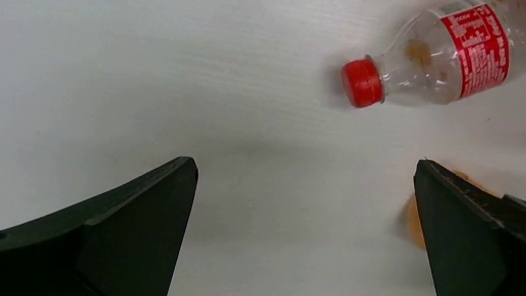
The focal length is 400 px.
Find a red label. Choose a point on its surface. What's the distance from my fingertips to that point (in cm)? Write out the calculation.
Where the fingertips would meet: at (303, 167), depth ≈ 14.9 cm
Red label: at (478, 33), depth ≈ 22.9 cm
Forward = object depth - fingertip depth = 22.9 - 14.9 = 8.0 cm
Right of the fingertips ≈ 9.8 cm
Down from the fingertips ≈ -6.8 cm
Distance = sqrt(forward^2 + right^2 + down^2) = sqrt(8.0^2 + 9.8^2 + (-6.8)^2) = 14.4 cm
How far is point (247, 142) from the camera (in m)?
0.284
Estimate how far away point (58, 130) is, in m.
0.259
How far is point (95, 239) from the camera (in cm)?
8.4
